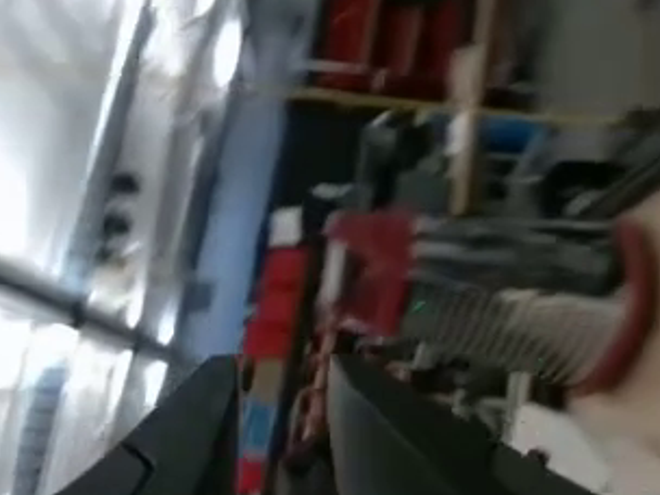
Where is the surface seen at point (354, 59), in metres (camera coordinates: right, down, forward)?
(0.116, -1.029, 3.965)

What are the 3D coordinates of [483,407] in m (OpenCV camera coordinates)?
(0.457, 0.493, 2.264)

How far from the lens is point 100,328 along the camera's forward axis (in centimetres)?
328.4

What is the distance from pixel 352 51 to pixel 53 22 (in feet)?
5.322

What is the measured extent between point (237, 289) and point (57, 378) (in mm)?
1259

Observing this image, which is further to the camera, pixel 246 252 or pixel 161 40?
pixel 246 252

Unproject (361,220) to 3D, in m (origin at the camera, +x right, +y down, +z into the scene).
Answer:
(0.023, -0.022, 0.596)

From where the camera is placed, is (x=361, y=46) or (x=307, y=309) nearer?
(x=307, y=309)

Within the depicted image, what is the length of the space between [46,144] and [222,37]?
1.476 m

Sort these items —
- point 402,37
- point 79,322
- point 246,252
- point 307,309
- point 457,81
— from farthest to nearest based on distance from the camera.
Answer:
point 246,252 → point 402,37 → point 79,322 → point 457,81 → point 307,309

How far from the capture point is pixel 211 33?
4281mm

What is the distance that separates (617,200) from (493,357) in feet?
0.561

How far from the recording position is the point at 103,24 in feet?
11.790

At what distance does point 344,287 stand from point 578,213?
22.9cm

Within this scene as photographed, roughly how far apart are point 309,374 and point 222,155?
249.3cm

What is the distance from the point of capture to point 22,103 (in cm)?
310.2

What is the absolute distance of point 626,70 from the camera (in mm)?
3074

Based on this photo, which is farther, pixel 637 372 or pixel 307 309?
pixel 307 309

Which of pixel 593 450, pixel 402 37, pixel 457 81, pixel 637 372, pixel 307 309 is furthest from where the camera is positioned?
pixel 402 37

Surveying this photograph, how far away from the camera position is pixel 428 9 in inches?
152.48

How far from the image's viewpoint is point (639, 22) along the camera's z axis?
305.9 cm

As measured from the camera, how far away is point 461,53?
2522 mm

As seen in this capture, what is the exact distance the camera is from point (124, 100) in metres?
3.818
